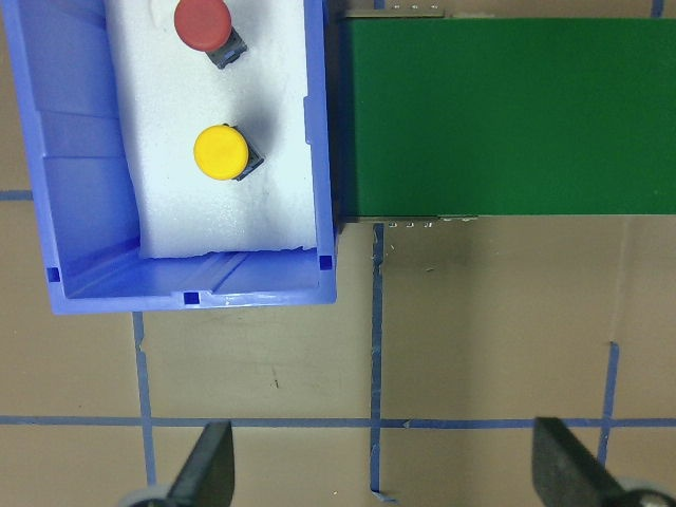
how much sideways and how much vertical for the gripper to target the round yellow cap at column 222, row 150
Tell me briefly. You'd go 9.8 cm to the left and 11.0 cm up.
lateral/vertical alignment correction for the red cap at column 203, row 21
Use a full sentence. Move 10.7 cm to the left and 19.5 cm up to align with the red cap at column 203, row 21.
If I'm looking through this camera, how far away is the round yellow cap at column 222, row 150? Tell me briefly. About 34.6 cm.
